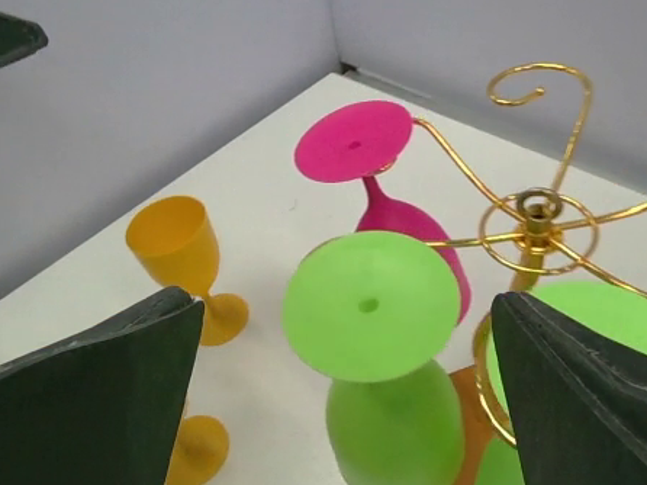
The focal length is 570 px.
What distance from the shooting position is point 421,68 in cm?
91.6

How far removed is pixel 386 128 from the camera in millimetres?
334

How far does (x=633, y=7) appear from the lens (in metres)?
0.593

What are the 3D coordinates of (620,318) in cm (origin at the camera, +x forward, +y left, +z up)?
(20.6, -11.1, -2.8)

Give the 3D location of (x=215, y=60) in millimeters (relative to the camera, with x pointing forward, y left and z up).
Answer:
(885, 167, 283)

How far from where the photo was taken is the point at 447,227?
0.718m

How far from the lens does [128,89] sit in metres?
0.812

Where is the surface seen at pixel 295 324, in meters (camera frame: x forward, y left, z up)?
(0.237, 0.011, -0.034)

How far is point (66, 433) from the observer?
8.3 centimetres

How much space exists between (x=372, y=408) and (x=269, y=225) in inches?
20.55

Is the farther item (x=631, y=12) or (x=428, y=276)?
(x=631, y=12)

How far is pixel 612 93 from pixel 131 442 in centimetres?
73.0

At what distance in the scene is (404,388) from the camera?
0.284 meters

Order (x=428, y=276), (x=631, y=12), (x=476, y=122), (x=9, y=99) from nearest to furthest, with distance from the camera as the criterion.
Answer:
(x=428, y=276), (x=631, y=12), (x=9, y=99), (x=476, y=122)

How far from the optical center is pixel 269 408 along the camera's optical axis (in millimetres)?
600

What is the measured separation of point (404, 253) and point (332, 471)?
0.359 meters

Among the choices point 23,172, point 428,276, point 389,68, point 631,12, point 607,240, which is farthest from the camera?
point 389,68

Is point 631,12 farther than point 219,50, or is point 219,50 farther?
point 219,50

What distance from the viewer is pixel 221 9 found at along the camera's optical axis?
0.848 metres

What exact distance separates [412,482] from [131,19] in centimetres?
69.6

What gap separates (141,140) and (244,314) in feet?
1.138

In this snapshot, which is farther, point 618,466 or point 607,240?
point 607,240

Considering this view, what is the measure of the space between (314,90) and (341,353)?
2.726 feet
